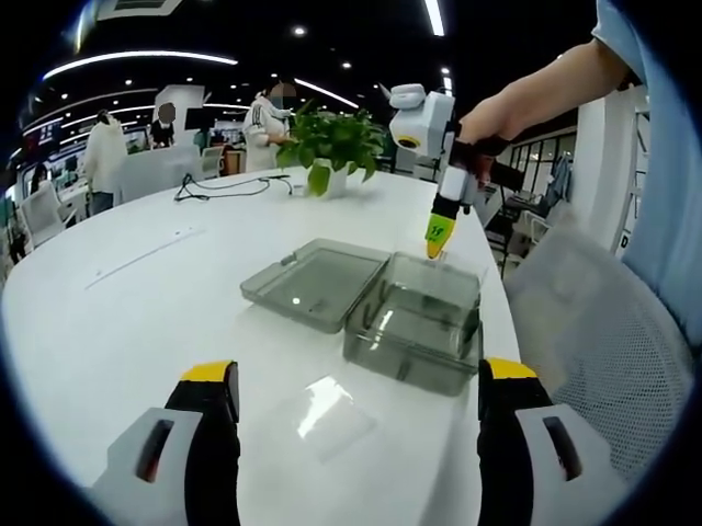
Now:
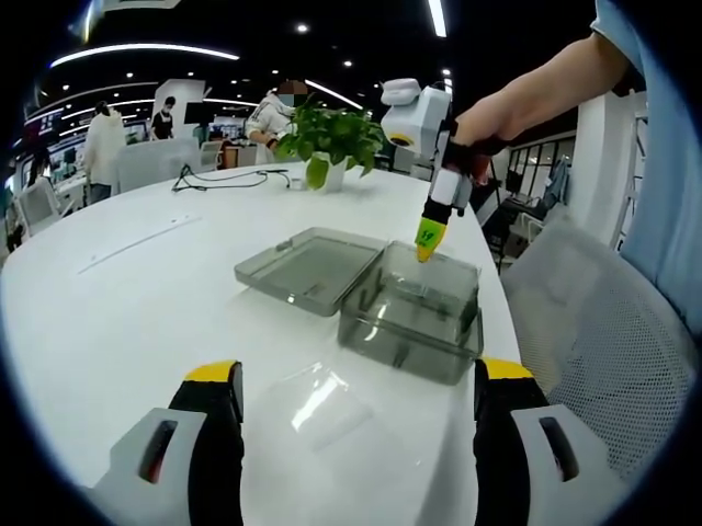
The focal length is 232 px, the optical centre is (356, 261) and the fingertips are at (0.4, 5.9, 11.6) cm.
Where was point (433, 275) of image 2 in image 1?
[436, 285]
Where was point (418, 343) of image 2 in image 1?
[420, 359]
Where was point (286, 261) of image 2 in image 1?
[291, 275]
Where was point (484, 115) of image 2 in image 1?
[486, 116]
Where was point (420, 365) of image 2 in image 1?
[423, 378]
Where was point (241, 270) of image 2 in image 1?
[247, 287]
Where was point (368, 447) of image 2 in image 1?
[373, 455]
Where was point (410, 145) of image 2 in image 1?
[417, 146]
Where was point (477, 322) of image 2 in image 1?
[478, 335]
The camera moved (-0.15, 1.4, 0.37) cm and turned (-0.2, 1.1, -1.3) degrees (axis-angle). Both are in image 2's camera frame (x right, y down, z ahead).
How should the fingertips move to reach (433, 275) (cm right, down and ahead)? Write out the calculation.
Match in image 1: (436, 285)
Lens distortion: small
Without the rotation = (436, 285) rotated by (0.2, -1.1, 1.3) degrees = (430, 286)
Parallax in y = 286 - 275 = 11 px
Pixels from centre = 286 - 261 = 25 px
Depth = (focal length · move down - pixels from centre · move ahead) / parallax = (232 · 1.4 - 25 · 0.37) / 11 = (324.8 - 9.25) / 11 = 315.55 / 11 = 28.7 cm
Right of the camera ≈ 10.0 cm
Down from the camera ≈ 1.8 cm
Offset = (right, down, depth) - fingertips = (10.0, 1.8, 28.7) - (0.4, 5.9, 11.6) = (9.6, -4.1, 17.1) cm
Between the fingers? no
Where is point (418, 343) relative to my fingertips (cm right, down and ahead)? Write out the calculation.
Match in image 1: (420, 359)
Lens distortion: too large to triangulate
Depth ≈ 15.5 cm
Right of the camera ≈ 4.4 cm
Down from the camera ≈ 5.9 cm
Offset = (right, down, depth) - fingertips = (4.4, 5.9, 15.5) - (0.4, 5.9, 11.6) = (4.0, 0.0, 3.9) cm
Between the fingers? no
